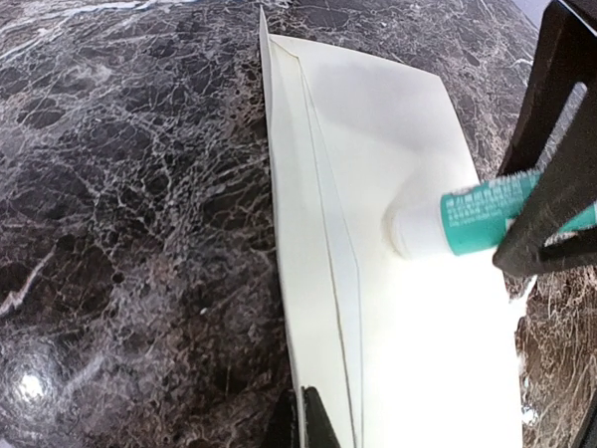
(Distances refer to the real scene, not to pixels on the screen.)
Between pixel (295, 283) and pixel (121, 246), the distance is 2.2 inches.
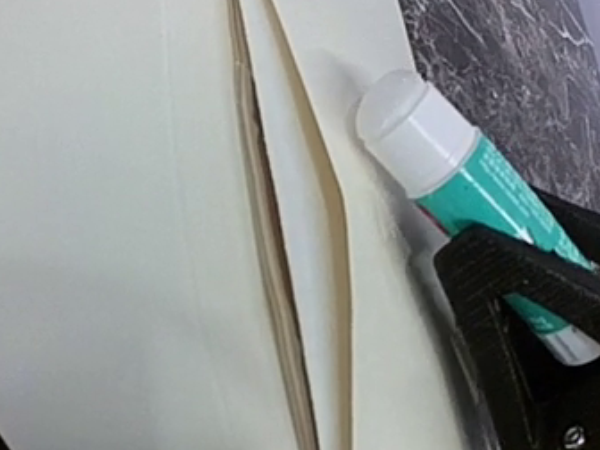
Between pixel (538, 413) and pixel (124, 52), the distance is 5.3 inches.
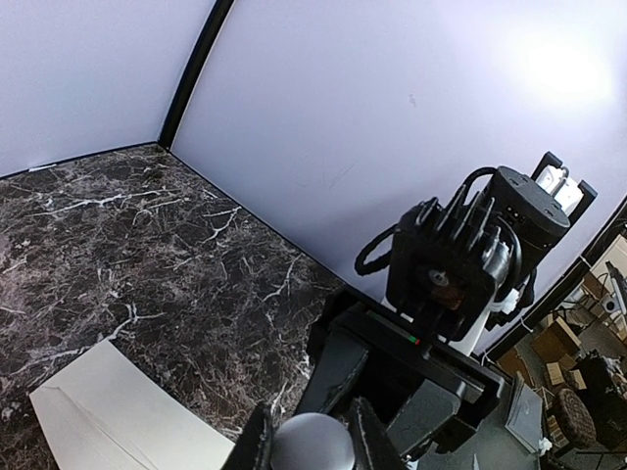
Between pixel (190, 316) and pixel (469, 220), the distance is 17.1 inches.
